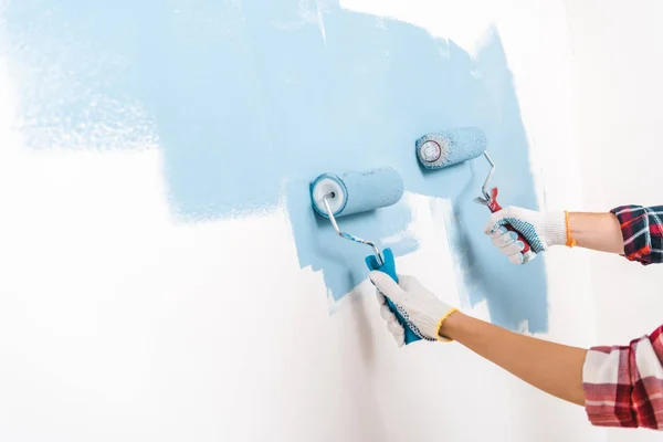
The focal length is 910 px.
Input: So how far away from us is the paint roller @ (x=359, y=201) in this picture? Measure in m. Number only.
Output: 1.28
Input: How far away from the viewer does the blue roller handle sit? Measure in m. Number only.
Output: 1.33
Input: Estimate how far from the lens the white knit glove @ (x=411, y=306) is. Measure in m. Number only.
Output: 1.30
Input: how far away is the paint roller @ (x=359, y=201) from the white knit glove @ (x=411, y=306)
Measure in m. Number only.
Output: 0.17
Input: From this vantage point, how far off is the spot at (x=20, y=298)? Measure in m. Number only.
Output: 1.00
Input: Straight-line distance, the spot at (x=20, y=298) to the blue roller handle @ (x=393, y=275)? Measure in m. Number only.
Output: 0.54
